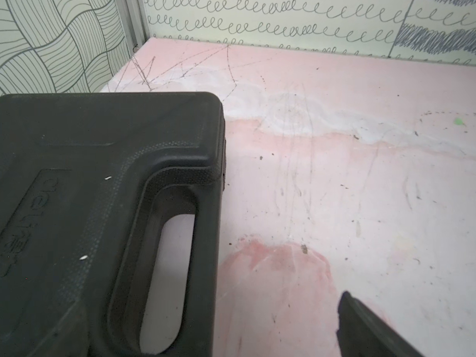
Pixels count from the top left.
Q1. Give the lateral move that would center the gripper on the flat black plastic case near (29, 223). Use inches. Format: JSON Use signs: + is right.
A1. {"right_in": -3.6}

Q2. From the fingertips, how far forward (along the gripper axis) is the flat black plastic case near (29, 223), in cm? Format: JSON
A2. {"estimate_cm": 4.1}

